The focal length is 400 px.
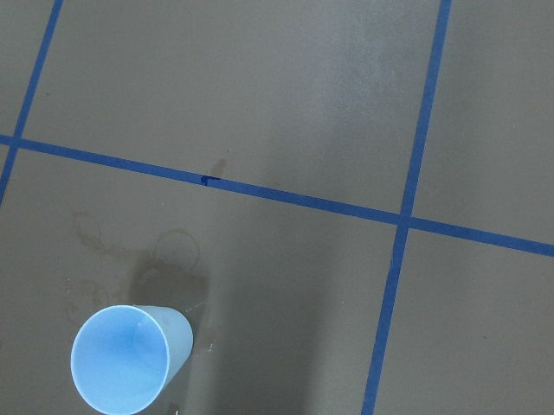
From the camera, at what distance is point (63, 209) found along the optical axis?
39.7 centimetres

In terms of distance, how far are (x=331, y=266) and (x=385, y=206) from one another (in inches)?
2.88

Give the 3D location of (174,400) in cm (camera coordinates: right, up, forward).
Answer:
(-9.4, -17.8, 36.4)

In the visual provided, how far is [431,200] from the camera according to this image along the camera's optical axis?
35.6 cm

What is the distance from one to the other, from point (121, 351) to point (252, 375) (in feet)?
0.39

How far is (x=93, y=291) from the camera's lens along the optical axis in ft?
1.26

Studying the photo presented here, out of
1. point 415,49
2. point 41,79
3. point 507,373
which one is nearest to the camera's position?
point 507,373

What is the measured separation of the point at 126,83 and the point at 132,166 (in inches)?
3.42

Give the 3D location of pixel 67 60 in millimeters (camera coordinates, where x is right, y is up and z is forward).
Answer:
(-219, 153, 417)

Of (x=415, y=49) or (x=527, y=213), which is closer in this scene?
(x=527, y=213)

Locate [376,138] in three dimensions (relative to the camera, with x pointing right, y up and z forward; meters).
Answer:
(0.092, 0.062, 0.369)

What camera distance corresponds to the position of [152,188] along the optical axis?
38.9 cm

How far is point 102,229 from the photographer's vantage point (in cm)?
39.0

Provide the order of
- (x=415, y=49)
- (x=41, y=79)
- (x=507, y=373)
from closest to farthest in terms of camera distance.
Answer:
(x=507, y=373) < (x=415, y=49) < (x=41, y=79)

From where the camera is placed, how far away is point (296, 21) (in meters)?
0.39

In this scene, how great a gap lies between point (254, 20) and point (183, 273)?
258 mm

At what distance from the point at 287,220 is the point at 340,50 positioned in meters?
0.17

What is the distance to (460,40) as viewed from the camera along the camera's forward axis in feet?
1.21

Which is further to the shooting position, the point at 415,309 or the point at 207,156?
the point at 207,156

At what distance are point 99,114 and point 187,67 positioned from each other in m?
0.10

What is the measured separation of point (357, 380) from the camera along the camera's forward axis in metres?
0.35

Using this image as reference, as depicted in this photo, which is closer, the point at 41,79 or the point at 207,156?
the point at 207,156

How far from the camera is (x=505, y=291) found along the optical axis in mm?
340
